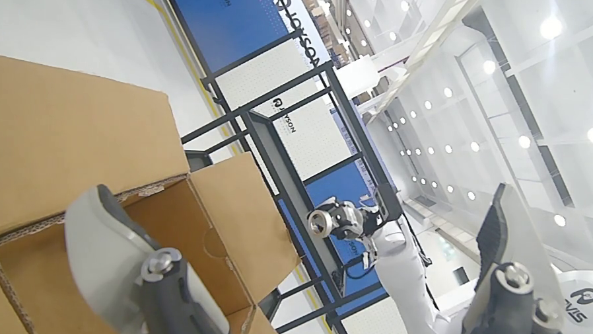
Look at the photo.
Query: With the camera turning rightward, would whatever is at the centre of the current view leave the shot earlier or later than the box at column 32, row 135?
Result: Later
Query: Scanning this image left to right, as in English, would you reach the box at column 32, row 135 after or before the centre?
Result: Before
